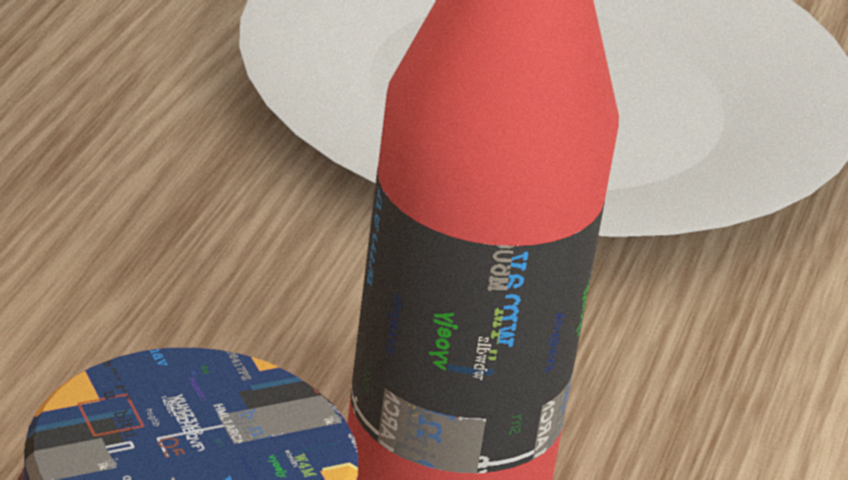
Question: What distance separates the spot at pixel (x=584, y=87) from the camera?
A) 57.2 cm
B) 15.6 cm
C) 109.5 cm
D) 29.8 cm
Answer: A) 57.2 cm

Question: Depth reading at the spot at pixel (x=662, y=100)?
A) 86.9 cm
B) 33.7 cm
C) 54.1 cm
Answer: A) 86.9 cm

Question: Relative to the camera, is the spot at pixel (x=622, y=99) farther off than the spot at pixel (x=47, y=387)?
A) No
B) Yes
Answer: B) Yes

